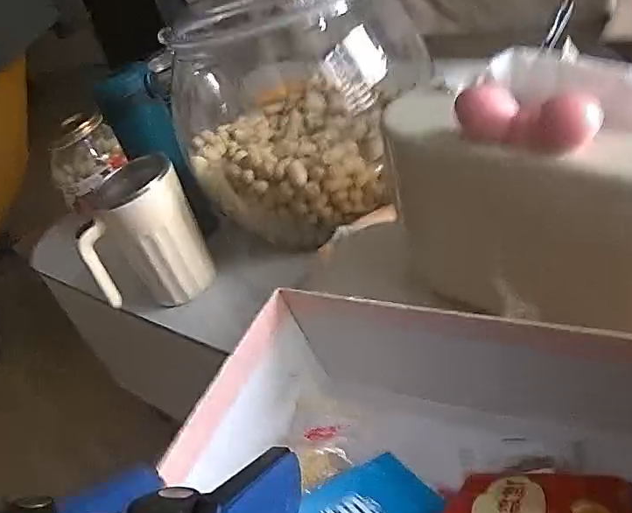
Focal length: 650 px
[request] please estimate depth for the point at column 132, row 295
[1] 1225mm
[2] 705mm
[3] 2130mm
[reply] 2
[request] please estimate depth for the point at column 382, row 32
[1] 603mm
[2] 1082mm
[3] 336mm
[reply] 1
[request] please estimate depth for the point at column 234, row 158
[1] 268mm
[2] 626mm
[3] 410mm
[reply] 2
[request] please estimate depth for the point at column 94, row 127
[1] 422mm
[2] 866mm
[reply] 2
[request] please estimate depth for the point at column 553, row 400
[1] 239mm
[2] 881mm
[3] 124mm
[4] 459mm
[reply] 1
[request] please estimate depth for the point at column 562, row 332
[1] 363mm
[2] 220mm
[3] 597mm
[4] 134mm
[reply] 2
